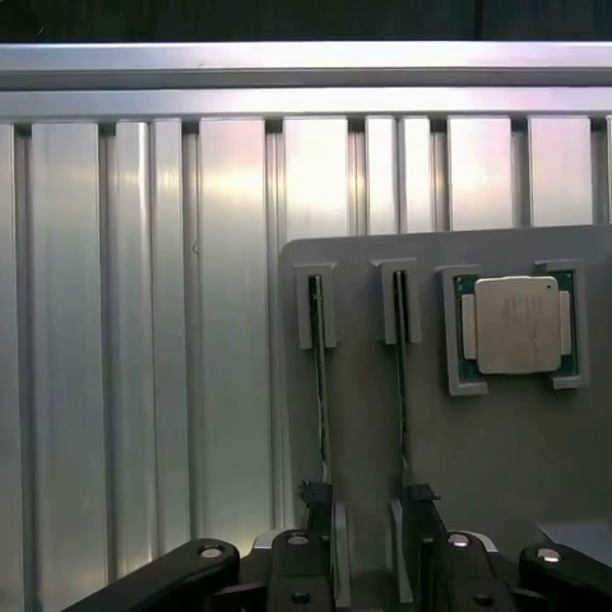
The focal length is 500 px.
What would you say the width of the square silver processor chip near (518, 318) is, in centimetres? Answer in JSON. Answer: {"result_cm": 4}
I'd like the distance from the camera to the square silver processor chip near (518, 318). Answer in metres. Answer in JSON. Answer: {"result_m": 0.22}
